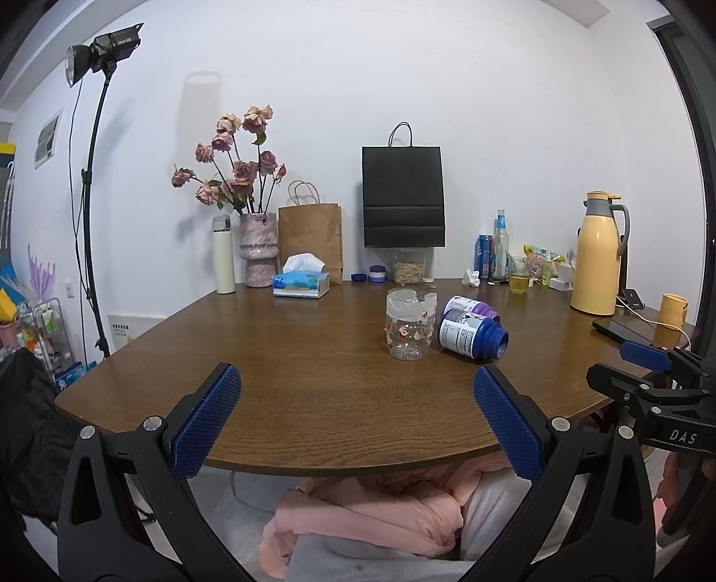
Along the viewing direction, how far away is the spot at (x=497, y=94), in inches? 32.6 inches
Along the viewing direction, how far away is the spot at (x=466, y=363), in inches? 14.0 inches
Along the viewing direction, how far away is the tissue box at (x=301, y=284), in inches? 27.7 inches
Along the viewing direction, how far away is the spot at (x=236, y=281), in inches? 36.4 inches
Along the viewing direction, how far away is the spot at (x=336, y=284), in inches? 34.3 inches
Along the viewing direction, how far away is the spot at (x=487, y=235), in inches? 37.6 inches
